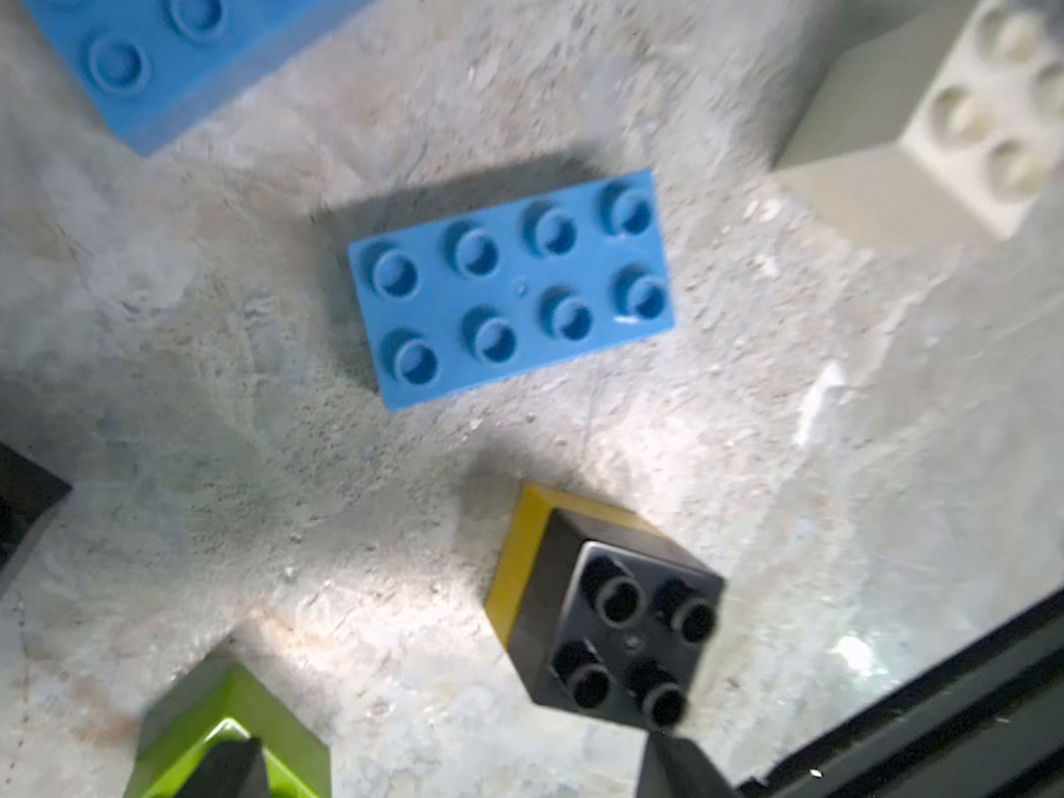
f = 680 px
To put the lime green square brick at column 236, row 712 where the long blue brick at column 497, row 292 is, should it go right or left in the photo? Right
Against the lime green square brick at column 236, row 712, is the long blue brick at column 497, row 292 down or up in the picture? Up
